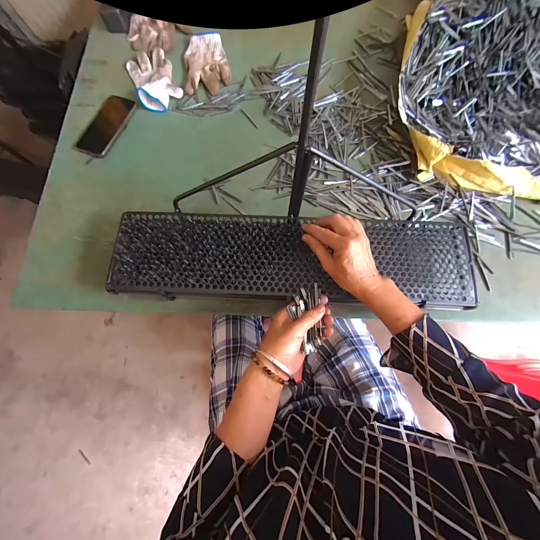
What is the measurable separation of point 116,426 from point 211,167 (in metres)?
1.112

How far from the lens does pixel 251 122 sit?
58.6 centimetres

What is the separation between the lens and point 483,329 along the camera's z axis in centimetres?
108.2

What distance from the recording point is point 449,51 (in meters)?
0.534

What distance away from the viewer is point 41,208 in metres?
0.533

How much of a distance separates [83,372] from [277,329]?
43.20 inches

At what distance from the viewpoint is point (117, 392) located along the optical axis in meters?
1.034

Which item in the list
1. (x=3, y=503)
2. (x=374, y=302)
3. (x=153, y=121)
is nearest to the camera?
(x=374, y=302)

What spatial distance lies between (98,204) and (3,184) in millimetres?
1290

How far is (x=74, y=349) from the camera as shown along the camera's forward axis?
1.060 metres

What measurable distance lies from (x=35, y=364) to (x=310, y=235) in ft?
4.389

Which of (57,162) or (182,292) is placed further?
(57,162)

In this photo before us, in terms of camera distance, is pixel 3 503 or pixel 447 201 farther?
pixel 3 503

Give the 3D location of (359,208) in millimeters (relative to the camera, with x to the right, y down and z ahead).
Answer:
(186, -127, 517)

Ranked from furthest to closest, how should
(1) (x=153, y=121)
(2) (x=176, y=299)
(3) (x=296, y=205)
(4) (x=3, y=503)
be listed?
1. (4) (x=3, y=503)
2. (1) (x=153, y=121)
3. (2) (x=176, y=299)
4. (3) (x=296, y=205)

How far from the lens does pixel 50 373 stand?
1.038m

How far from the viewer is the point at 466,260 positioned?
0.416 m

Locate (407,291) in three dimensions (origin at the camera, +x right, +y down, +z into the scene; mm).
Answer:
(223, 34, 403)

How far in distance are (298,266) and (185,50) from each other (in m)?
0.670

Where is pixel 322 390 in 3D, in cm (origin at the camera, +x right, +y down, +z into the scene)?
(9.6, 22.0, 45.4)

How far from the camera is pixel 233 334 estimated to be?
1.721 ft

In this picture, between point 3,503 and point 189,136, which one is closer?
point 189,136

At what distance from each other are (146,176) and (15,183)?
1341mm
